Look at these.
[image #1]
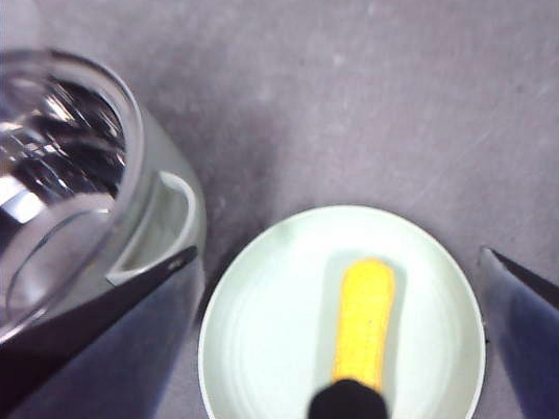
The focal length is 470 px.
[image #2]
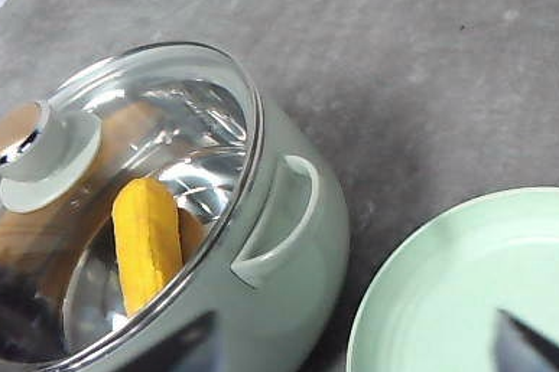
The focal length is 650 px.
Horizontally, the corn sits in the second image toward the left.
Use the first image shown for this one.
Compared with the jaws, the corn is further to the right in the image.
